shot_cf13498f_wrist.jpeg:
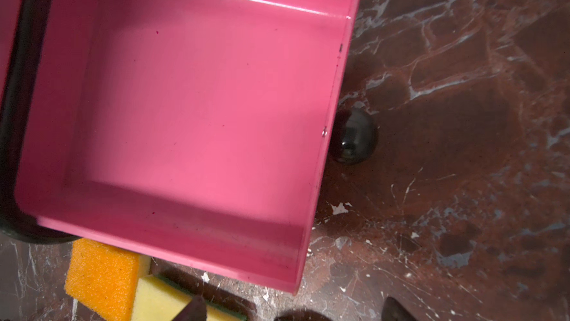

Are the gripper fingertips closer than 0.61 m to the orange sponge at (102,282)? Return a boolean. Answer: true
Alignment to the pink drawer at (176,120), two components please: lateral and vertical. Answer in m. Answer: Lining up the fingers on the pink drawer at (176,120) means moving them 0.080 m to the left and 0.056 m up.
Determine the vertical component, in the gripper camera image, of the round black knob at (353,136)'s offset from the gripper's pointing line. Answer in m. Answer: In the tool frame, the round black knob at (353,136)'s up/down displacement from the approach line is 0.056 m up.
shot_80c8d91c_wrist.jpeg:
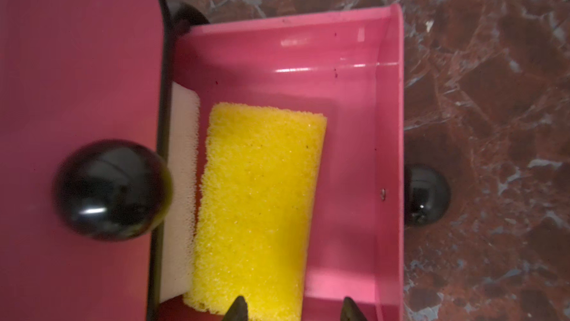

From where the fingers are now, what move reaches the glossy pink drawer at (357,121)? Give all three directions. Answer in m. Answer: The TCP reaches the glossy pink drawer at (357,121) after a tool-frame translation of 0.040 m to the right, 0.058 m up and 0.077 m forward.
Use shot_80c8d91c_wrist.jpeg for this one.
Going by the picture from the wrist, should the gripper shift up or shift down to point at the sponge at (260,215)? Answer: In the wrist camera frame, the gripper points at the sponge at (260,215) by going up.
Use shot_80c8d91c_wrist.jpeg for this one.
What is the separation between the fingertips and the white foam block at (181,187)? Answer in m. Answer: The gap from the gripper tips to the white foam block at (181,187) is around 0.081 m.
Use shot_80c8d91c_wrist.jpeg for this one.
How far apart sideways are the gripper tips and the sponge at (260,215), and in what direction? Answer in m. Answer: The arm's lateral step to align the jaws with the sponge at (260,215) is 0.019 m to the left.
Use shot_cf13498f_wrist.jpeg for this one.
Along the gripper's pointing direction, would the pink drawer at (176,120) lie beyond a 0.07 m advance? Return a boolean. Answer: true
